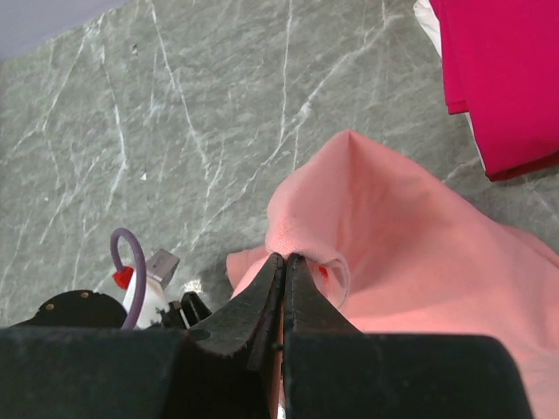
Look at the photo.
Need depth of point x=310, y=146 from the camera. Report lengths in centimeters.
About 44.7 centimeters
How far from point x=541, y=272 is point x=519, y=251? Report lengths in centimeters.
About 2.7 centimeters
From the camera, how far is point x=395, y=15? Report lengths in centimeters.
About 43.7 centimeters
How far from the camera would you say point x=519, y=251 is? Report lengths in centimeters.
About 30.3 centimeters
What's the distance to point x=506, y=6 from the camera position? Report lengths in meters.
About 0.313 meters
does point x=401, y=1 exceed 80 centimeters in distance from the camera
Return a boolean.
False
